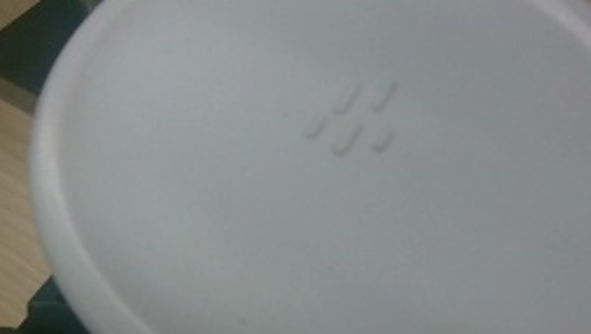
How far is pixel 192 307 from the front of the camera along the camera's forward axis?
61 mm

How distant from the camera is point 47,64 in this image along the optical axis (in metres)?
0.294

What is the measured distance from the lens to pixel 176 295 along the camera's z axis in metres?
0.062

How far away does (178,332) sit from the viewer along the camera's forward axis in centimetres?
6.0

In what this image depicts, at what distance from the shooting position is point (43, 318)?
0.076m

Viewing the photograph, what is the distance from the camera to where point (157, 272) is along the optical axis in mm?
63

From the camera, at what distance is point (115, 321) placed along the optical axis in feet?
0.199

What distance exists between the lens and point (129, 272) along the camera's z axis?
0.063 meters

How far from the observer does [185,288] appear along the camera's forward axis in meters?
0.063
